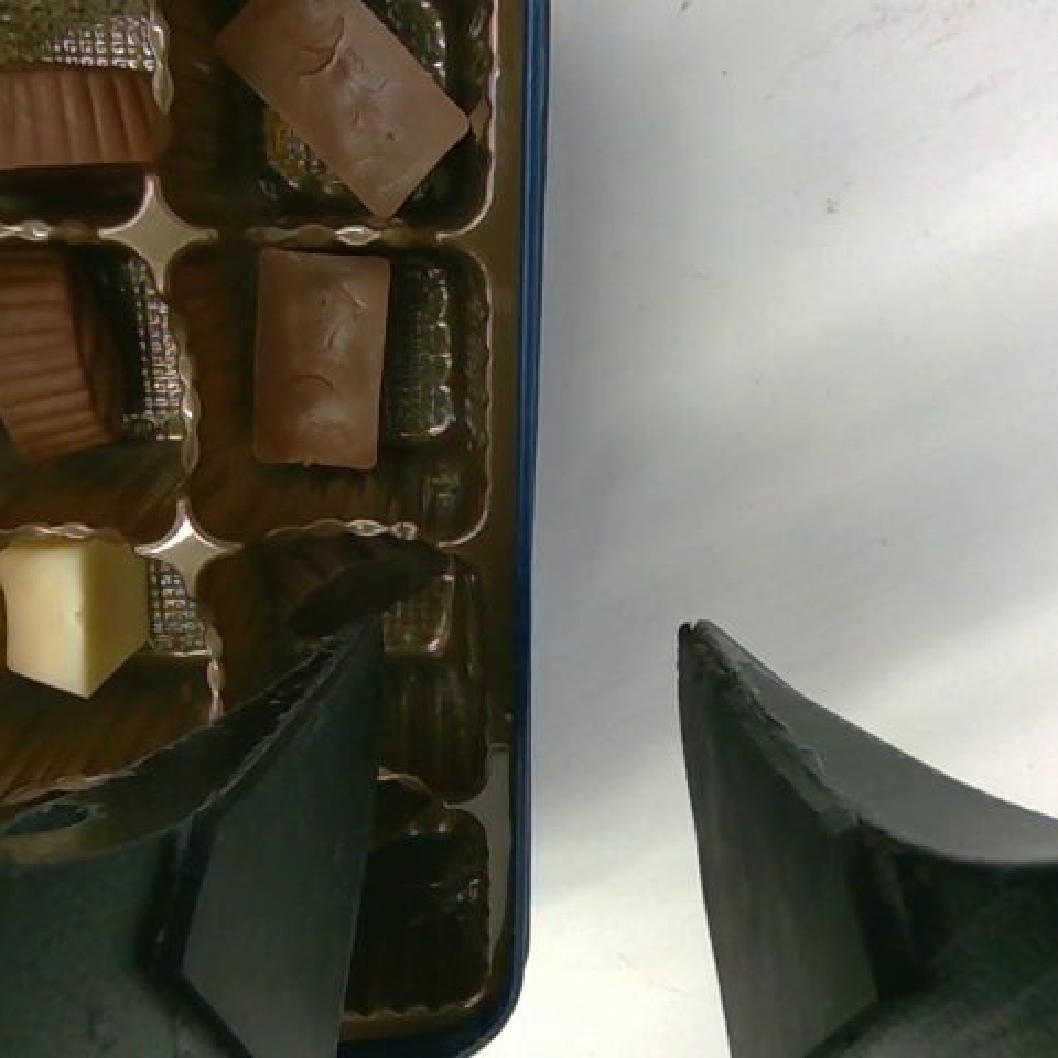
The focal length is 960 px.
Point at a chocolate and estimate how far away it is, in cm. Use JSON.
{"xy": [40, 331], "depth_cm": 14.8}
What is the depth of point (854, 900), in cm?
6.3
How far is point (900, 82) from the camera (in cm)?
17.5
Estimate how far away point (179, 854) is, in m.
0.064
